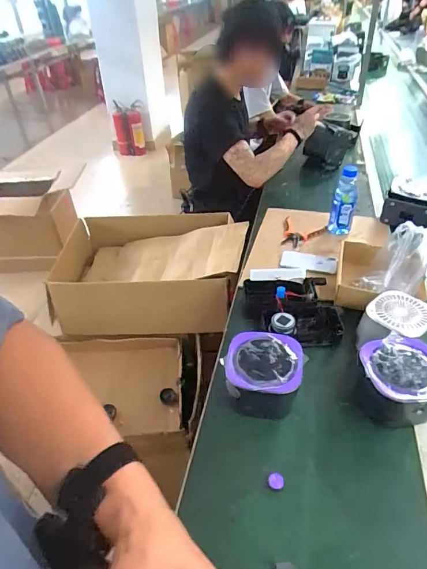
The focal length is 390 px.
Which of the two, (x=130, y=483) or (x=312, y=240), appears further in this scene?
(x=312, y=240)

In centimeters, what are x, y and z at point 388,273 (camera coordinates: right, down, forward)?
(43.1, -2.8, 97.3)

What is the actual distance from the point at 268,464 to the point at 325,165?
1.463 meters

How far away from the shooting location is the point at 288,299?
0.981 meters

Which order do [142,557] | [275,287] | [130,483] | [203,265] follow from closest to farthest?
[142,557], [130,483], [275,287], [203,265]

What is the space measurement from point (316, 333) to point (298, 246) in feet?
1.131

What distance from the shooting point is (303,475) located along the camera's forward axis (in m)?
0.679

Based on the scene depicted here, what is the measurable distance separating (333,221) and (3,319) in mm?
1099

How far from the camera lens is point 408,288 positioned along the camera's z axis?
0.959m

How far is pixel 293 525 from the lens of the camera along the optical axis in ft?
2.079

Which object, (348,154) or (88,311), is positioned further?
(348,154)

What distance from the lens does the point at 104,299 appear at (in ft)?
4.033

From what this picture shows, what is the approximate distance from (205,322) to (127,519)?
0.947 metres

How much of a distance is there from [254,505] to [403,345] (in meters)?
0.409

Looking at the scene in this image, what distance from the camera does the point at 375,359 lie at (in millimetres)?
741

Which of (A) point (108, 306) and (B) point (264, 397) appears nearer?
(B) point (264, 397)

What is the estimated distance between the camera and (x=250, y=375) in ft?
2.358

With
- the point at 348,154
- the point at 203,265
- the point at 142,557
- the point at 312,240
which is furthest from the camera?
the point at 348,154

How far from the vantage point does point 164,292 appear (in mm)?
1183

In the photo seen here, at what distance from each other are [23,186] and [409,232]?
214.9cm

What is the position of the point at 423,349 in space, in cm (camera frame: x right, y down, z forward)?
(40.7, 12.7, 76.4)

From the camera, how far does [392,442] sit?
74.0cm

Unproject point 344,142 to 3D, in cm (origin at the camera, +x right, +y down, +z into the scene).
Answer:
(56.6, -61.6, 170.8)
